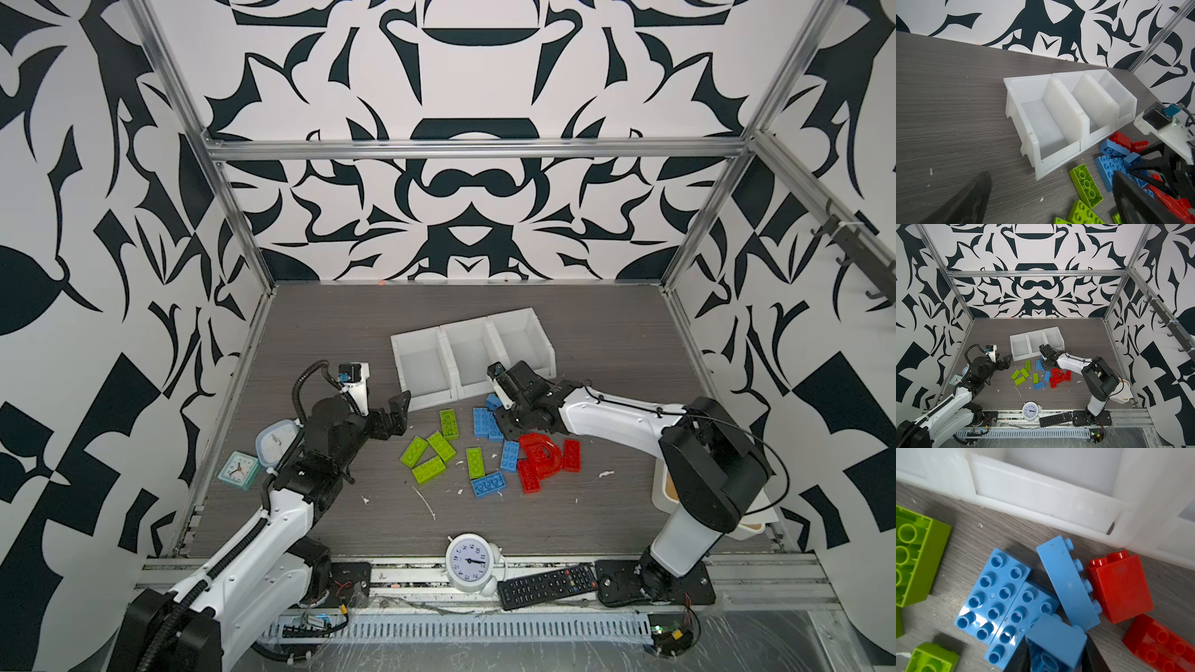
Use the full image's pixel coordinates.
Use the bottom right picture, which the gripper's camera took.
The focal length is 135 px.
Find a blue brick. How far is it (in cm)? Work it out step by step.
Position in the image: (1053, 630)
Opposite edges: (1029, 648), (1083, 648)
Size in pixels = 1083 - 1029 = 54 px
Real size ≈ 3.2 cm
Depth = focal length · real size / size in pixels = 135 · 3.2 / 54 = 8.0 cm
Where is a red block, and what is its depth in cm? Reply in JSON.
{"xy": [1122, 588], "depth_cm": 9.3}
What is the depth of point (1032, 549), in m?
0.122
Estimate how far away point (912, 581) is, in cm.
9.7
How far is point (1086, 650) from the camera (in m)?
0.076
